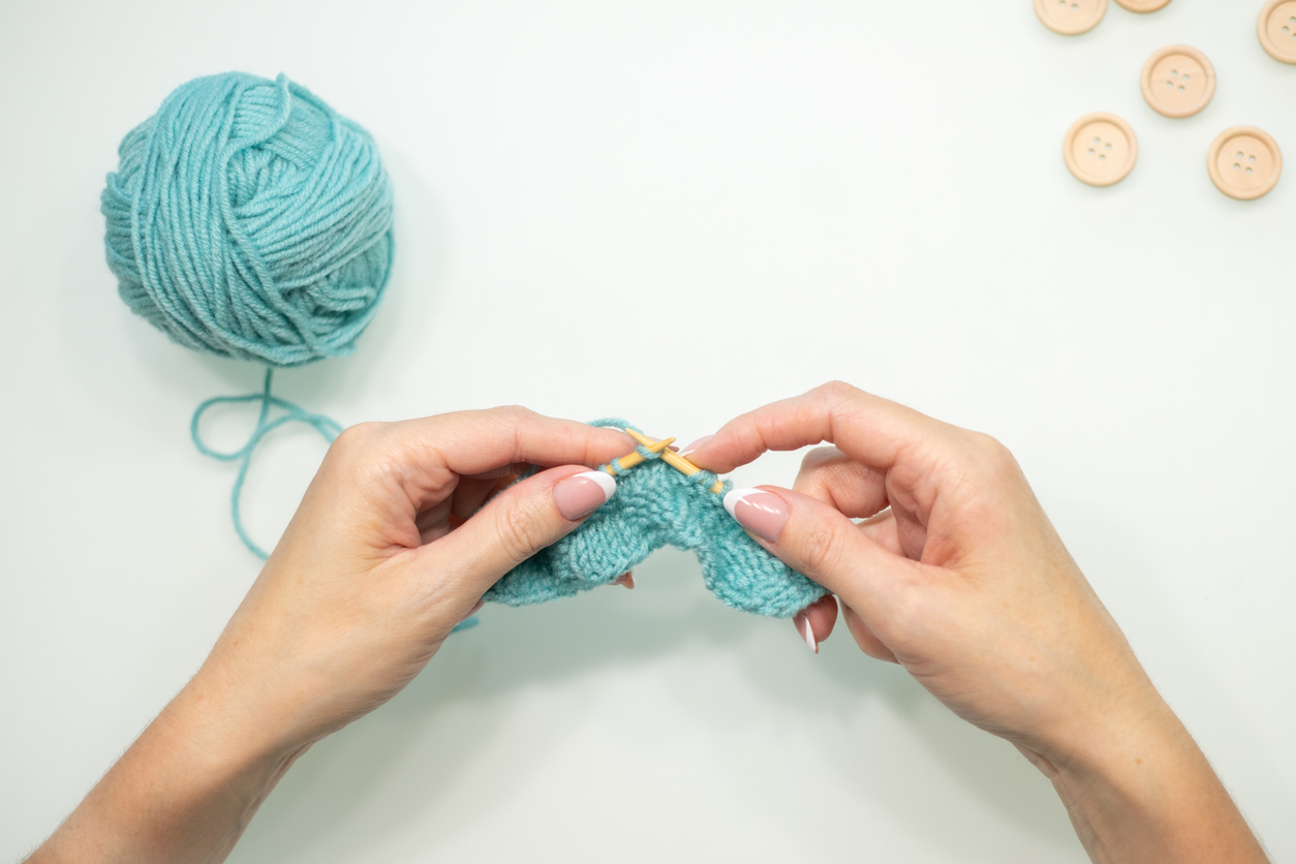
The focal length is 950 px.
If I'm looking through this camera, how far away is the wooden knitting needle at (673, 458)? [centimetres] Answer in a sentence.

The wooden knitting needle at (673, 458) has a depth from the camera of 28.8 cm.

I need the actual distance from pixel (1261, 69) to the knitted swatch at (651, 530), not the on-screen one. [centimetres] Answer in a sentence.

Taking depth into account, pixel (1261, 69) and the knitted swatch at (651, 530) are 30.1 cm apart.

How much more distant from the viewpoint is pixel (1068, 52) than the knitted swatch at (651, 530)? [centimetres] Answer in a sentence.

The depth offset of pixel (1068, 52) relative to the knitted swatch at (651, 530) is 7.5 cm.

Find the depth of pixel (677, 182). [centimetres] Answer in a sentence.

The depth at pixel (677, 182) is 36.3 cm.

